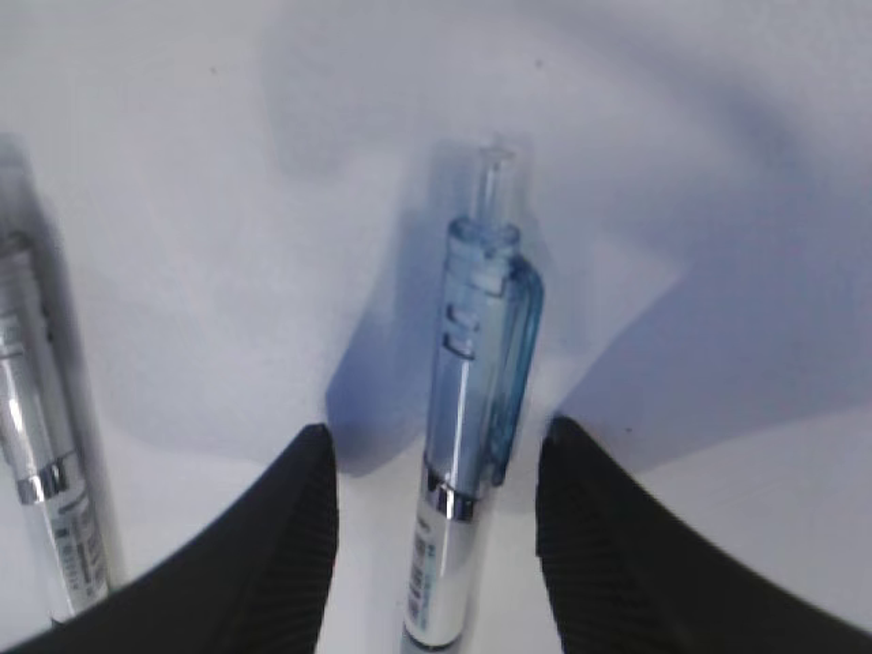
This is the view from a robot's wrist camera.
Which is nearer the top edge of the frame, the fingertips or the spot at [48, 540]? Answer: The fingertips.
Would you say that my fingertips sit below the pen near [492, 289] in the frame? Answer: Yes.
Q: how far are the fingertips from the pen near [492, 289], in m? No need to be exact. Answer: About 0.04 m.
